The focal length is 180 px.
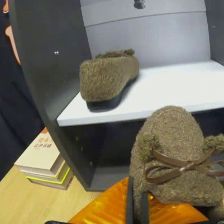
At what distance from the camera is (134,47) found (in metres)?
0.473

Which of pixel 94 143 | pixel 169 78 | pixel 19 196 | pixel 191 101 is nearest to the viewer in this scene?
pixel 191 101

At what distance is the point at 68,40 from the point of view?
361 mm

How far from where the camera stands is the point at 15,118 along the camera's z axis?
92.9 cm

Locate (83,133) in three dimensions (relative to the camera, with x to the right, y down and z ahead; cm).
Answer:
(-6.0, 5.3, 38.3)

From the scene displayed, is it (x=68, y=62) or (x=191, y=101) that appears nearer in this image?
(x=191, y=101)

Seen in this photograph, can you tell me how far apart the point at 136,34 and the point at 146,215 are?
480mm

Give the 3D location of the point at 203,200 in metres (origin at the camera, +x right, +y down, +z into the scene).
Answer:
(0.056, 0.067, 0.093)

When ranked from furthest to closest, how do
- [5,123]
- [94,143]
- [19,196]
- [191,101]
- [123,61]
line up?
[5,123] → [19,196] → [94,143] → [123,61] → [191,101]

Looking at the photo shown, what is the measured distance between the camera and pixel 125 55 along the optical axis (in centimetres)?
32.6

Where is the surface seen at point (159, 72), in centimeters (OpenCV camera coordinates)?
(11.1, -10.5, 40.9)

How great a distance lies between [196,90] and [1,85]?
0.946 meters

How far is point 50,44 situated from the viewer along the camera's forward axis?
29.5 centimetres

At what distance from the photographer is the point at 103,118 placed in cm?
27.7

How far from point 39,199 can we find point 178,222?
54.8 centimetres

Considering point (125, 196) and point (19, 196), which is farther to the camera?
point (19, 196)

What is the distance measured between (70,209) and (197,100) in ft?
1.482

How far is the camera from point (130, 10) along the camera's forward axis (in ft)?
1.373

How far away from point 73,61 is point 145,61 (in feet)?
0.696

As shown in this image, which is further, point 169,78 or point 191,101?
point 169,78

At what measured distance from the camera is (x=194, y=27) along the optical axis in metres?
0.408

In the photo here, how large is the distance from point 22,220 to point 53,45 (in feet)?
1.794

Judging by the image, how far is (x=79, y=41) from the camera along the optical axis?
42.1 cm
